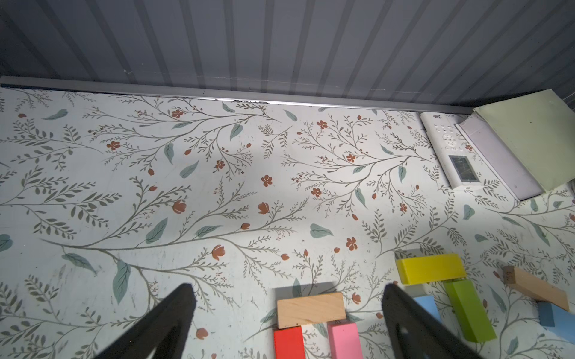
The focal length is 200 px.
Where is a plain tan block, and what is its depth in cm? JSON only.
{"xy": [302, 310], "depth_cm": 21.6}
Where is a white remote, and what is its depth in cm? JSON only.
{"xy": [448, 141], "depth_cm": 37.0}
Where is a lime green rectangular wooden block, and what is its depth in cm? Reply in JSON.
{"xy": [474, 322], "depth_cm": 24.2}
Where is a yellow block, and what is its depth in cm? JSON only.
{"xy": [422, 269], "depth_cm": 26.0}
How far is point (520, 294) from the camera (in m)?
0.283
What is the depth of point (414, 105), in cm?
45.6
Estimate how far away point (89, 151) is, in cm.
26.7
